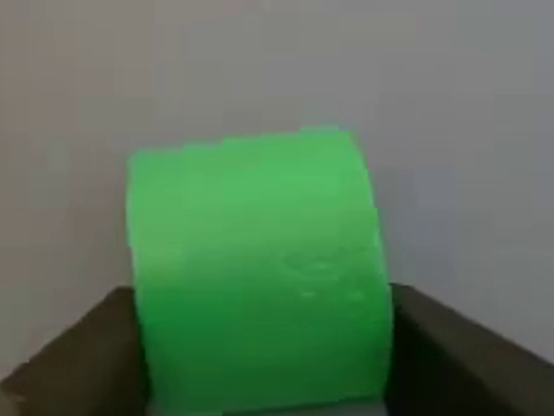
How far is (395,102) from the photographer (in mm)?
116

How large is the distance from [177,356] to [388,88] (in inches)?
1.98

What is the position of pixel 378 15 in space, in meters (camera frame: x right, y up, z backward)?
(0.015, 0.029, -0.118)

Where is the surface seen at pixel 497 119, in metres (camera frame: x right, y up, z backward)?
(0.031, 0.013, -0.117)

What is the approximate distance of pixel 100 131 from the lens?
0.11m

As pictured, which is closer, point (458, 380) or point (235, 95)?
point (458, 380)

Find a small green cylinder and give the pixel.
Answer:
[257,269]

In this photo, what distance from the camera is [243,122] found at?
0.372ft

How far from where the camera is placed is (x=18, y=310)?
0.10 meters

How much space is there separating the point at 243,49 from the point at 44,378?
6.0 cm

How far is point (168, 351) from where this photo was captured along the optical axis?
0.09 meters

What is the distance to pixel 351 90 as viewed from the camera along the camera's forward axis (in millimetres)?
116

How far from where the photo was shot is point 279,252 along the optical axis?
0.09m

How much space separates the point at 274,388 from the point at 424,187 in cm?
3.6

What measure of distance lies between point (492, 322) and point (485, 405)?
0.112 ft

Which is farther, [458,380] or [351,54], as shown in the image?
[351,54]

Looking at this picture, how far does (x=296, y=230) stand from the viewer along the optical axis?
0.312 feet
